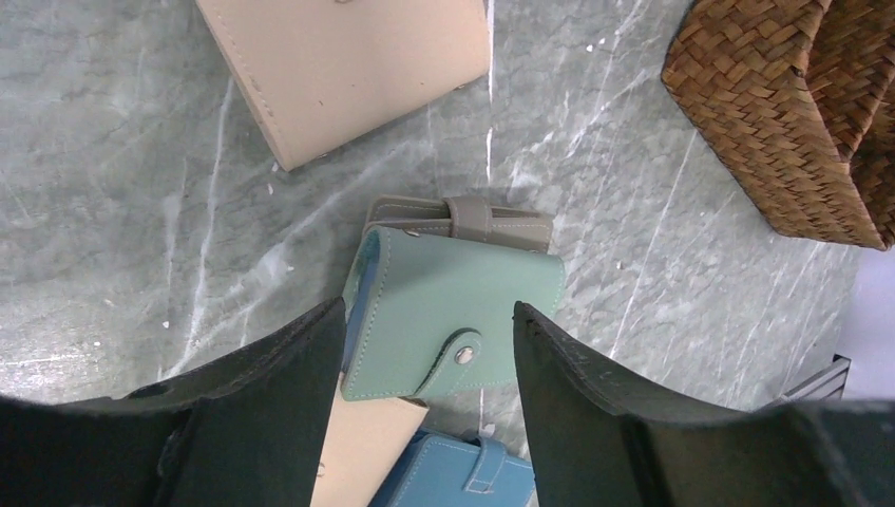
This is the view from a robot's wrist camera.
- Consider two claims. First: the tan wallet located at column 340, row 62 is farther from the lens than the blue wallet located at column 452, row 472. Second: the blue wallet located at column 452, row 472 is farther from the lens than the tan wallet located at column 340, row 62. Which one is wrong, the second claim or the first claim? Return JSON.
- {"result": "the first claim"}
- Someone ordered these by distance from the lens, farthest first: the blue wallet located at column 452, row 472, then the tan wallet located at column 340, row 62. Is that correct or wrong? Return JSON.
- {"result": "correct"}
